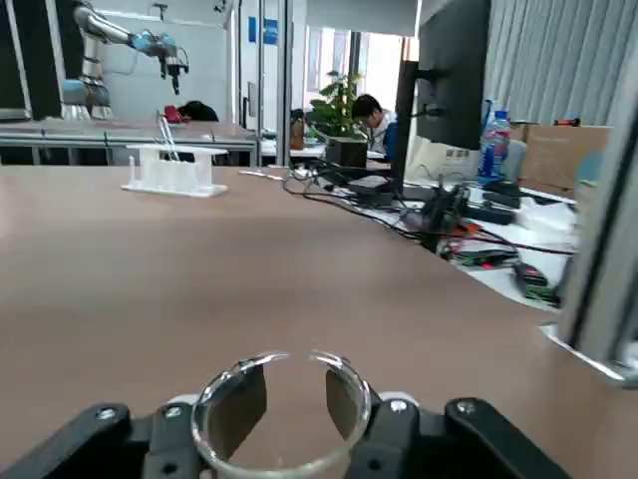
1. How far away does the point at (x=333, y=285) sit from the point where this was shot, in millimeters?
It's about 436 millimeters away.
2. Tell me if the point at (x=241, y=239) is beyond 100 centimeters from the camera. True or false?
False
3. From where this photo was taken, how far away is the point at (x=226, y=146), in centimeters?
Around 189.6 centimeters.
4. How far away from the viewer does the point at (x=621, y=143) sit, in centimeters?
That's 28.0 centimeters.
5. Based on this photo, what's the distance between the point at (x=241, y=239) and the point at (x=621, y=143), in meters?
Roughly 0.458 meters.
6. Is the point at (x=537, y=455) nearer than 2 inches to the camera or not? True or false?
False
